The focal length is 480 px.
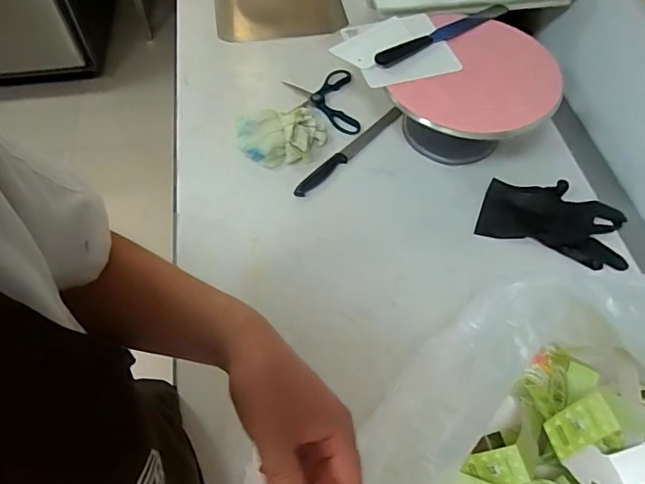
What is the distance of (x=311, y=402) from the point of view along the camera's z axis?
1.058ft

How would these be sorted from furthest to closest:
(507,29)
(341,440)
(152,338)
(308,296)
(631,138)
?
(631,138)
(507,29)
(308,296)
(152,338)
(341,440)

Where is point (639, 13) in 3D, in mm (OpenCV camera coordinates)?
(547, -394, 855)

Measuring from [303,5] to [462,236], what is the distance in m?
0.70

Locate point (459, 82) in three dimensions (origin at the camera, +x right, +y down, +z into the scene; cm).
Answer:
(22.4, -26.0, 80.0)

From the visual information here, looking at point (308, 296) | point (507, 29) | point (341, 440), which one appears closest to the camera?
point (341, 440)

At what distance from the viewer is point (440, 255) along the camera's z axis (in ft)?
2.57

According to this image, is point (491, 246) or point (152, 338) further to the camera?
point (491, 246)

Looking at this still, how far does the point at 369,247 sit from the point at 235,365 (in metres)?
0.50

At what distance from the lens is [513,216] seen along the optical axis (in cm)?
81.0

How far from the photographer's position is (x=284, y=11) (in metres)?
1.15

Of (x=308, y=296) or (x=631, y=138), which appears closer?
(x=308, y=296)

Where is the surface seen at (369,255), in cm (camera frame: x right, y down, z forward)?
(7.6, 2.1, 79.1)

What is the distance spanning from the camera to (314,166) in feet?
2.81

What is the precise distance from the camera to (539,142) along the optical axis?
2.777 ft

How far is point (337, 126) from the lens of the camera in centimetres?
91.1

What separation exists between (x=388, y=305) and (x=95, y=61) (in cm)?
184.9

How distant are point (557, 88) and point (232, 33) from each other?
728 millimetres

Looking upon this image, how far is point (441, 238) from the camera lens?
0.80 m

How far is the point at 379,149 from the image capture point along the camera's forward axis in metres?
0.89

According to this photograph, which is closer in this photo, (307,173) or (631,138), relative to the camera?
(307,173)

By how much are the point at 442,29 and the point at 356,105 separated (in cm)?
21.2

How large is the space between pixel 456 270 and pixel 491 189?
175 mm
